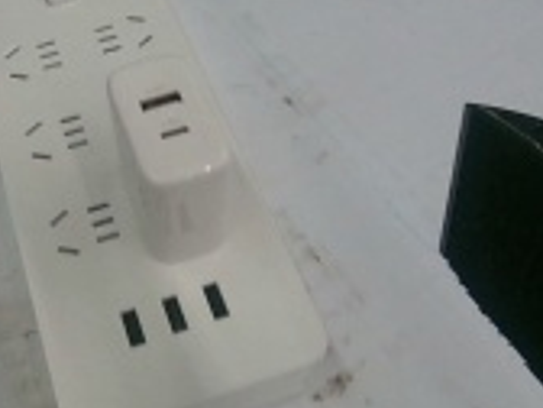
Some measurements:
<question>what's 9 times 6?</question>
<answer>9 times 6 is 54.</answer>
<question>Length of the straight line joining point (431, 153) and the charger at (172, 163)?</question>
<answer>14.0 cm</answer>
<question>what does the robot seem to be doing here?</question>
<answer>plugging in or unplugging a charger</answer>
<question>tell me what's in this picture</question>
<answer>a white charger is plugged into a white power strip with several outlets and three usb ports, on a pale, scuffed surface with a dark object at the right edge.</answer>
<question>Please tell me the depth of the charger at (172, 163) as seen from the camera.</question>
<answer>19.7 cm</answer>
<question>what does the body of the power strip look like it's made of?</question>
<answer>white plastic</answer>
<question>Which one is less deep in the scene, point (63, 221) or point (392, 250)?</question>
<answer>point (63, 221)</answer>
<question>Tell me the distance from the viewpoint to point (402, 182).</question>
<answer>29.4 cm</answer>
